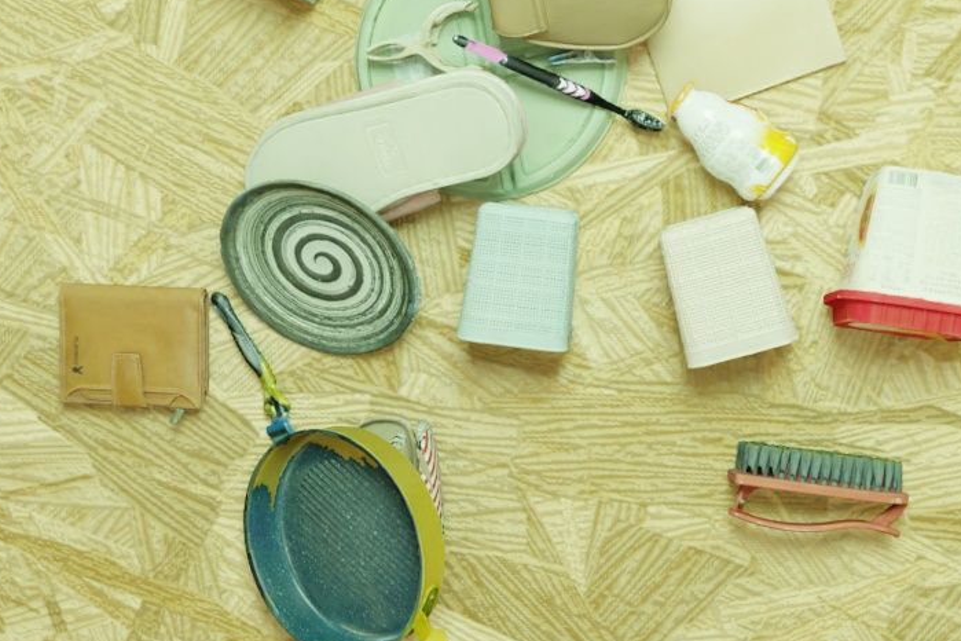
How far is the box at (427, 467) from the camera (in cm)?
107.2
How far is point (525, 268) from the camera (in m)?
0.986
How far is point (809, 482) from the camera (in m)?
1.008
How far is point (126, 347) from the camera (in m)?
1.087
